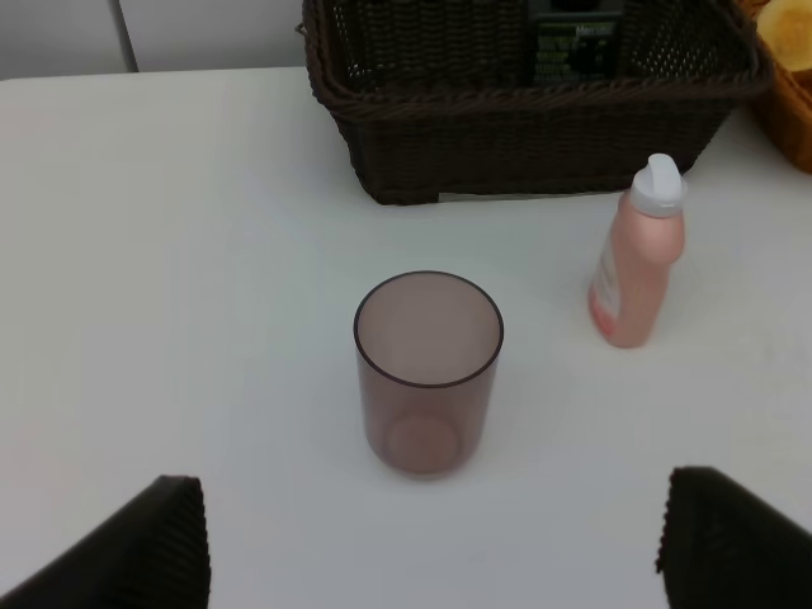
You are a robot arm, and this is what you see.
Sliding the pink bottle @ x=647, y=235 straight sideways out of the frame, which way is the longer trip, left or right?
Left
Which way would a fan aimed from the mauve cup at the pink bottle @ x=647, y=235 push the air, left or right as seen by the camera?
Right
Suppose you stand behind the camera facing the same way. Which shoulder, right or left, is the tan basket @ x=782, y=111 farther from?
Left
